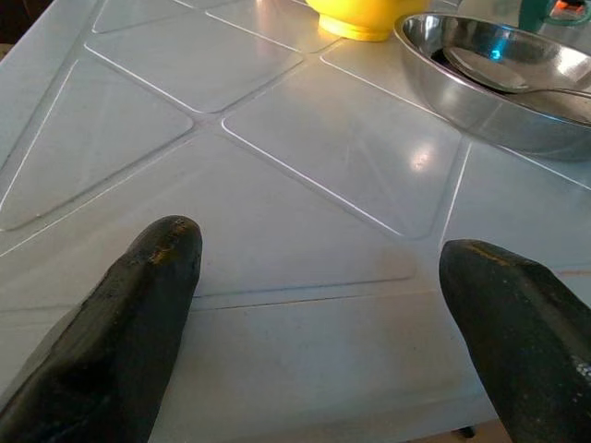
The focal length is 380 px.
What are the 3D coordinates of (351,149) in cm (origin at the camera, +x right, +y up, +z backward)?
(2.5, 3.3, -17.3)

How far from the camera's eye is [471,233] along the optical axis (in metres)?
0.143

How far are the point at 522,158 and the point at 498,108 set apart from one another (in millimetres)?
34

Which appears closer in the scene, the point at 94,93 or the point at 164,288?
the point at 164,288

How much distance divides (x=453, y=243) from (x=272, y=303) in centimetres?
5.2

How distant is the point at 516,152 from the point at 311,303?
15.6 cm

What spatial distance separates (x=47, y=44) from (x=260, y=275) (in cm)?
18.9

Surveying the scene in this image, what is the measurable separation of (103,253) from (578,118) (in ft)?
0.900

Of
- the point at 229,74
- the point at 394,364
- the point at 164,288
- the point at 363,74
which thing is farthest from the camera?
the point at 363,74

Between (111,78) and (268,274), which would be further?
(111,78)

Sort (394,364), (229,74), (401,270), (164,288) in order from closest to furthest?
(164,288)
(394,364)
(401,270)
(229,74)

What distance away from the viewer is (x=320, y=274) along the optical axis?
0.379 ft

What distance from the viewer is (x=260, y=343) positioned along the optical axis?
0.313 feet

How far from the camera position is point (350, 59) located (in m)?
0.254

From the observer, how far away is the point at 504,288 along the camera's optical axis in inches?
2.86

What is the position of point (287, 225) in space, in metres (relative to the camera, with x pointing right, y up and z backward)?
(-0.004, -0.002, -0.129)

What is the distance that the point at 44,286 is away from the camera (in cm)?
9.6

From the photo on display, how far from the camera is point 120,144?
5.73 inches

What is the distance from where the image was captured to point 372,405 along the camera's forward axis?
3.53 inches

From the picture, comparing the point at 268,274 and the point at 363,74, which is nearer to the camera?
the point at 268,274

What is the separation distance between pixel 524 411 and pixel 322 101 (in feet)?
0.564

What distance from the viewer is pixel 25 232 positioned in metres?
0.107

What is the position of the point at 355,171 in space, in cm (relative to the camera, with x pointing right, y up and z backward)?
(2.5, 2.1, -16.0)
